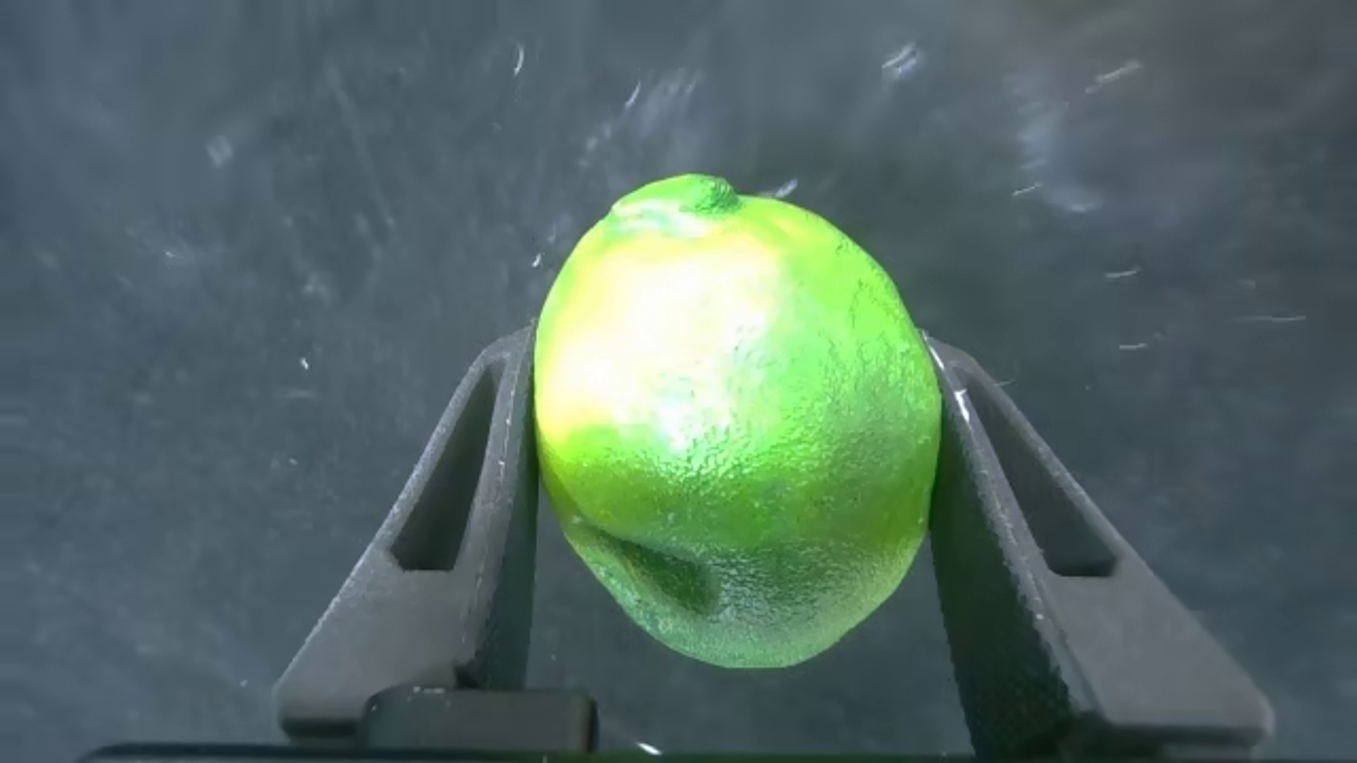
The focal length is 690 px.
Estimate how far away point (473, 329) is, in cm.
14.7
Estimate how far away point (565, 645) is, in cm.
17.3
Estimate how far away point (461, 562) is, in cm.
7.9
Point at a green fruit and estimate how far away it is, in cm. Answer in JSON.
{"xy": [736, 403], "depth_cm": 8.4}
